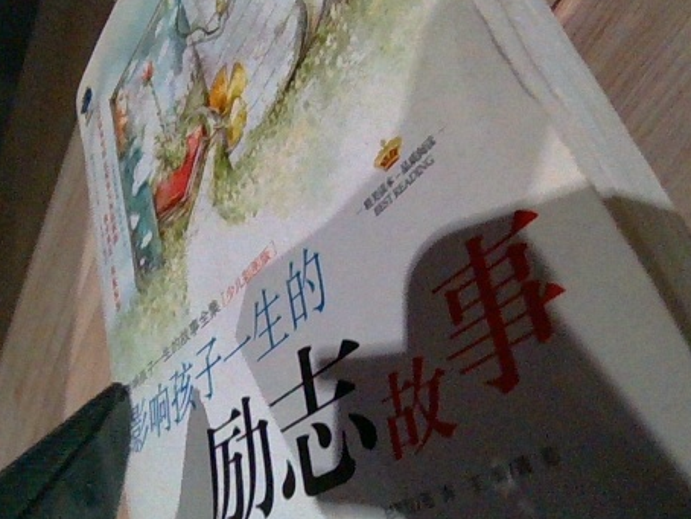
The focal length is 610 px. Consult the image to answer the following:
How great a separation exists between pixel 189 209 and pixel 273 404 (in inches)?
2.24

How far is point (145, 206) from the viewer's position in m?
0.165

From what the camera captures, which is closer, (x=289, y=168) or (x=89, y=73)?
(x=289, y=168)

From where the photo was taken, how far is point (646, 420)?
0.063 metres

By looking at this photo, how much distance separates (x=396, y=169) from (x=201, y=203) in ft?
0.204

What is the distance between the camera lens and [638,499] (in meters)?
0.062

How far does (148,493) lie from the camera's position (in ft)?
0.473

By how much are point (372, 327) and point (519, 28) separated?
4.7 centimetres

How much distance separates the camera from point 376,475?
90mm

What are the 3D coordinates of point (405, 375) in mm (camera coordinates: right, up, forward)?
(9, -17, 87)

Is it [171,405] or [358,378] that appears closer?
[358,378]

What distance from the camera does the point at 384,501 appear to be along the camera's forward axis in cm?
8.8

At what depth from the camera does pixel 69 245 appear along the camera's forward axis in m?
0.244

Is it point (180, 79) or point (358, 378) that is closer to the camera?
point (358, 378)

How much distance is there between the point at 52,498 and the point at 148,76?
0.437ft

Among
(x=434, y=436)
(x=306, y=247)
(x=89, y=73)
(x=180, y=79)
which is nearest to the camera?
(x=434, y=436)

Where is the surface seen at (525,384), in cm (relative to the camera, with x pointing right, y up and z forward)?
(2.1, -1.5, 7.3)

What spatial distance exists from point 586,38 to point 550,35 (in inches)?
0.58

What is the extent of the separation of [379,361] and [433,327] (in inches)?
0.45

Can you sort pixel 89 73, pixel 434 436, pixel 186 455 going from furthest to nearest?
pixel 89 73
pixel 186 455
pixel 434 436

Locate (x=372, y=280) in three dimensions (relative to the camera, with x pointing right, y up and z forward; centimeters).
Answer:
(0.4, -0.3, 9.5)

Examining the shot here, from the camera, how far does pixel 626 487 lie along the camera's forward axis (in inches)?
2.49

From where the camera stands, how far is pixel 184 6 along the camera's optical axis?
0.160 m
